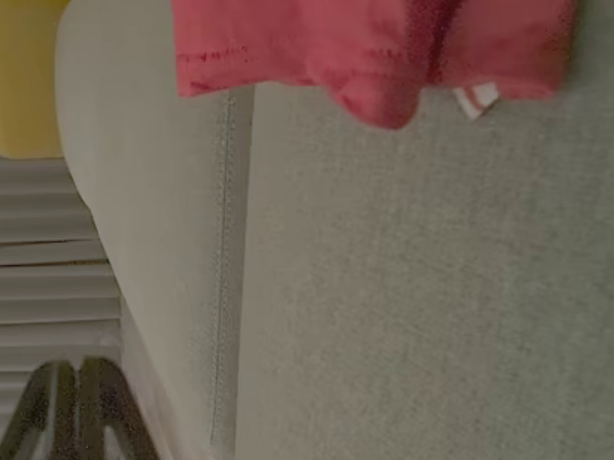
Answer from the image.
**Question:** Looking at this photo, is the spot at pixel (173, 310) farther from the camera than the spot at pixel (474, 341)? (yes/no)
**Answer:** yes

**Question:** Estimate the camera's range to the spot at pixel (502, 393). Give it in cm. A rough figure will do. Leave out the unit.
**Answer:** 19

**Question:** What's the distance between the spot at pixel (556, 137) and the spot at pixel (198, 221)? Give it in cm. A rough figure will do. Leave out the unit.
**Answer:** 48

**Question:** I want to know how far the spot at pixel (198, 221) is from the camera. Give it in cm. A rough figure will do. Leave out the unit.
**Answer:** 63

**Question:** Could you estimate how far the spot at pixel (42, 45) is from the camera? Give it in cm. A rough figure will do. Leave out the unit.
**Answer:** 266

**Question:** At what distance from the camera does the spot at pixel (406, 20) appear? Give it in cm. A rough figure will do. Leave out the unit.
**Answer:** 18

**Question:** Please report the distance between the lens and the spot at pixel (556, 137). Give it in cm. A rough figure will do. Leave out the unit.
**Answer:** 18

